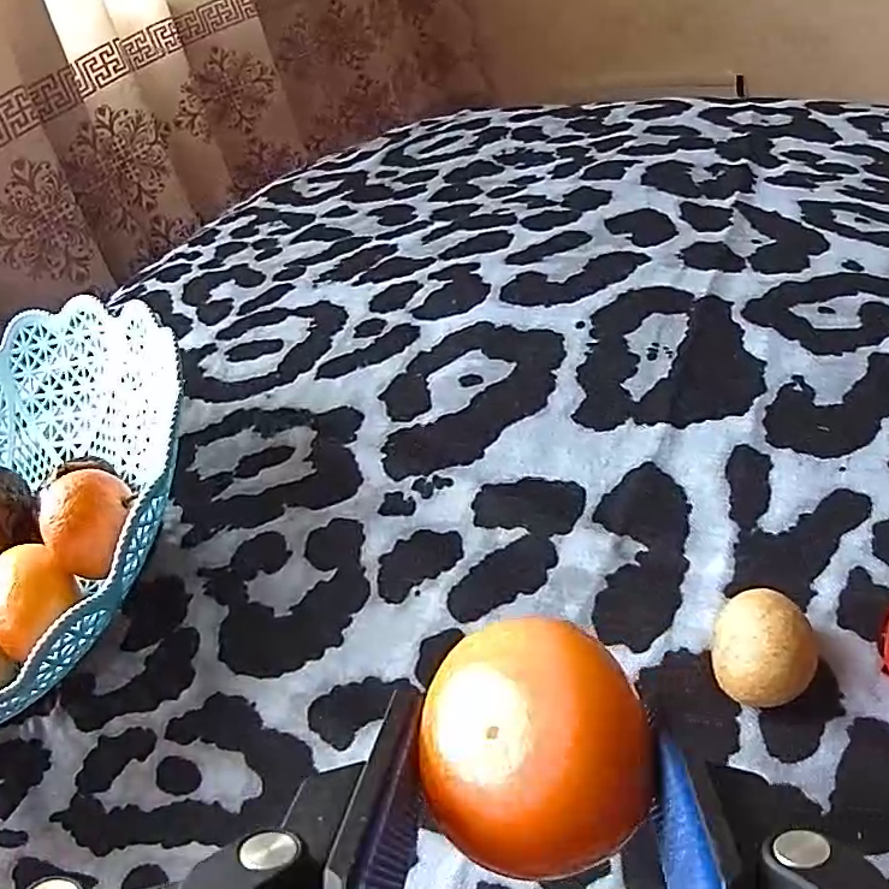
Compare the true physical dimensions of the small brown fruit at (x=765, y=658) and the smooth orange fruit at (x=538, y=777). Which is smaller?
The small brown fruit
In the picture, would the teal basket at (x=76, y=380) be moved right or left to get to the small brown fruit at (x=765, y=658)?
Right
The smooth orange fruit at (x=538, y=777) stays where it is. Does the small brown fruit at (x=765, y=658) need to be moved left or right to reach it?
Left
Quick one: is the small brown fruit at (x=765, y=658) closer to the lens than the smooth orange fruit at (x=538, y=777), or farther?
Farther
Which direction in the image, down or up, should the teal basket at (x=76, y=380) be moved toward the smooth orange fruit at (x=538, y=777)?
Down
